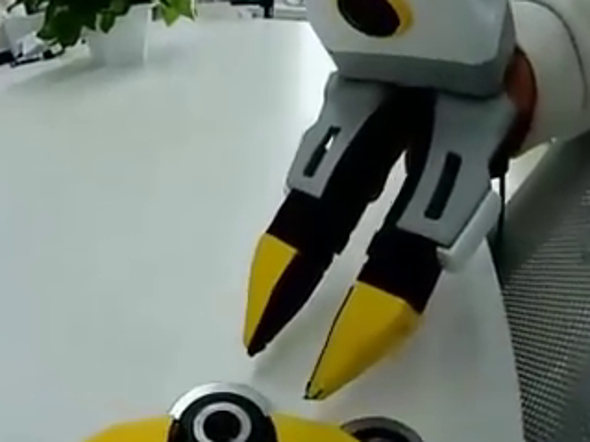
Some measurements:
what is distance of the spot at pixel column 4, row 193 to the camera about 26.9 centimetres
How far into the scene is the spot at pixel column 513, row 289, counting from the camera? about 24.3 centimetres
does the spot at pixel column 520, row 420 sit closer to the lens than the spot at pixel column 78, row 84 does yes
